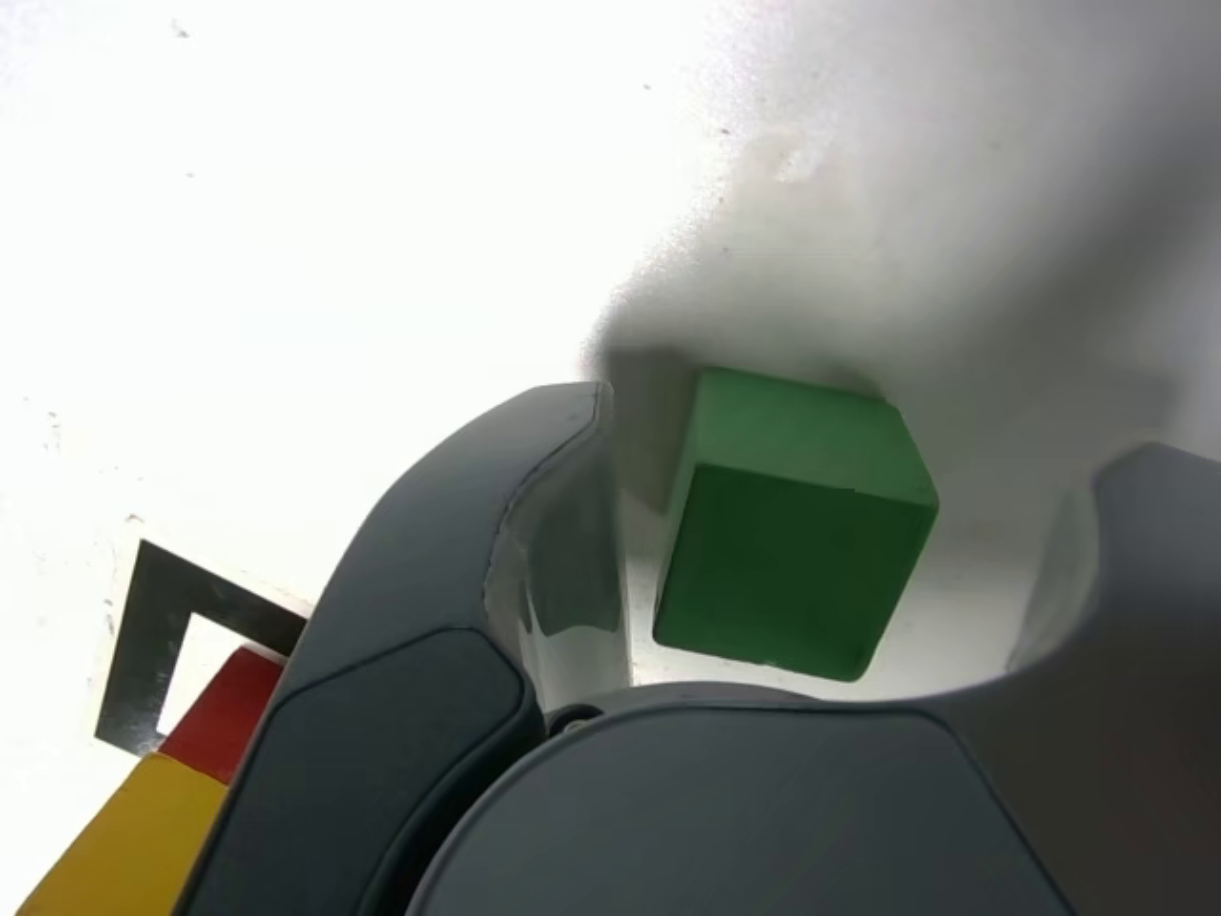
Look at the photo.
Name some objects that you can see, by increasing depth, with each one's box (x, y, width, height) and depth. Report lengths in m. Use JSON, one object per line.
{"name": "green cube", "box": [654, 368, 285, 313], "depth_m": 0.120}
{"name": "yellow block", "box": [17, 754, 208, 162], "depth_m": 0.169}
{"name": "red block", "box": [158, 649, 124, 135], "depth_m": 0.191}

